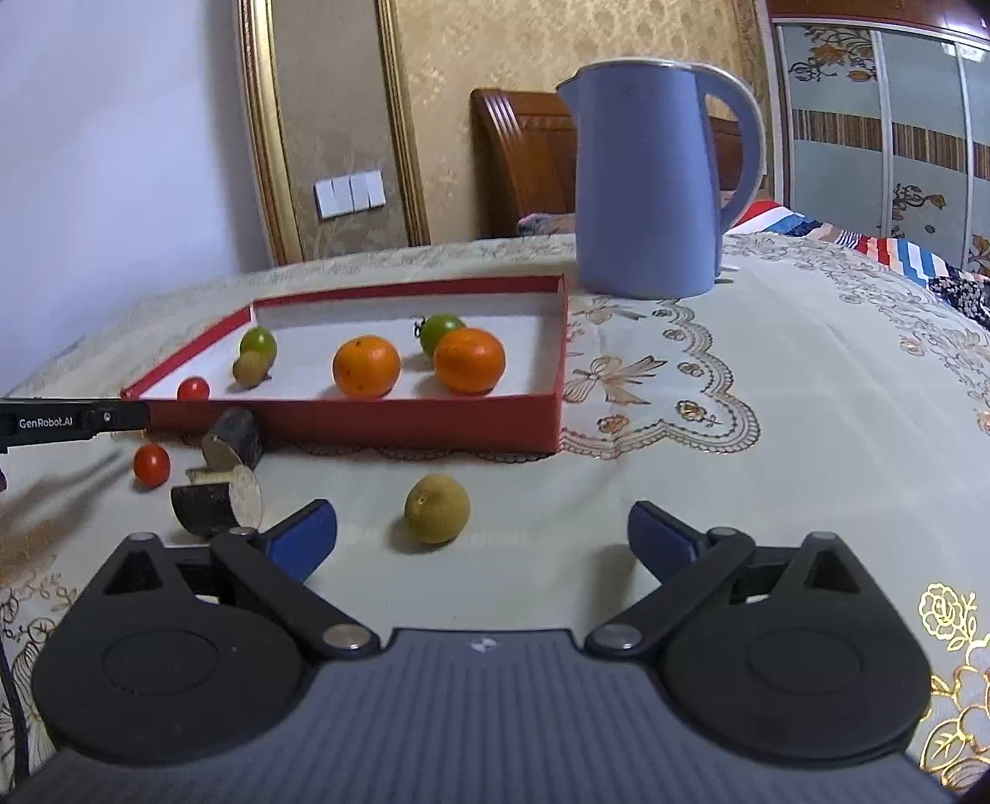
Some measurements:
Which way should the red tray located at (301,406) slide to get farther from the centre of the photo, right or left?
left

In a horizontally flipped copy of this image, which side of the blue kettle would the yellow-green fruit located at (438,506) be on, left or right?
right

To group a napkin with the blue kettle, which side of the photo, right or left, should it be placed on?
right

If both were the same real size, which would look bigger in the photo: the yellow-green fruit located at (438,506) or the blue kettle?
the yellow-green fruit

If the yellow-green fruit located at (438,506) were laid flat and centered on top of the blue kettle, would it overhang the edges?
no

Would the yellow-green fruit located at (438,506) slide through a gap that the blue kettle only barely fits through?
yes

